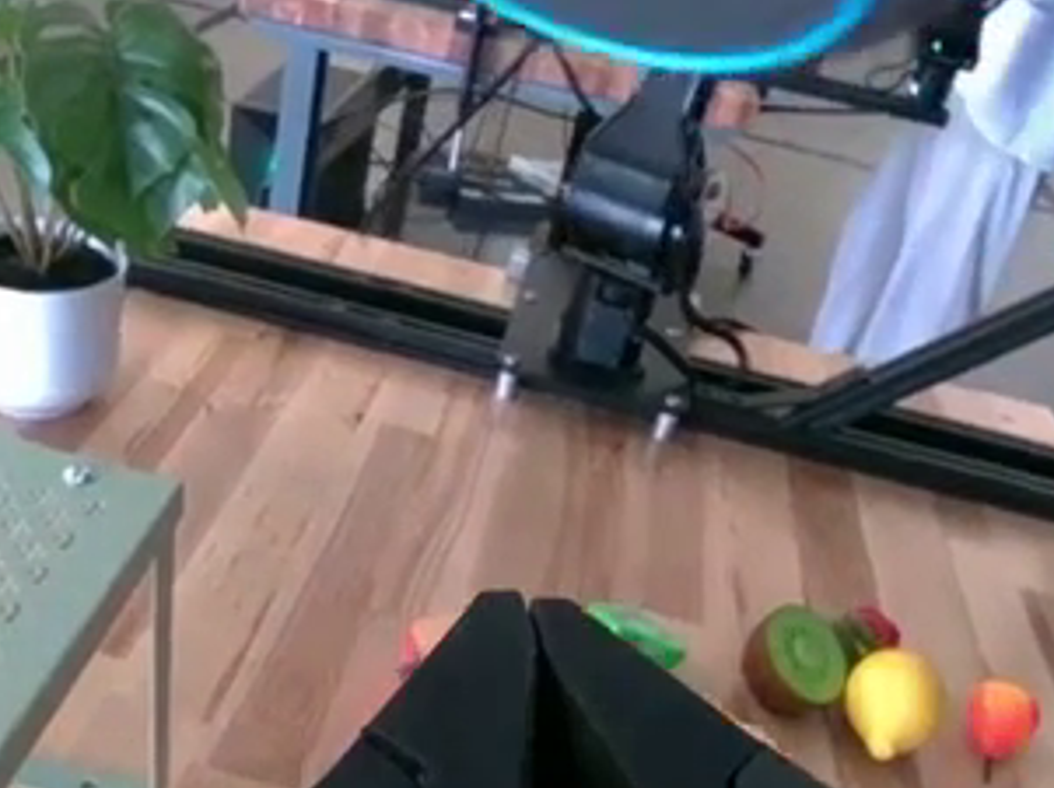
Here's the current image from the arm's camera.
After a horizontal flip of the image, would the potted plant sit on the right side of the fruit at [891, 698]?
Yes
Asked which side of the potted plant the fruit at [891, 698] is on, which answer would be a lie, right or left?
Left
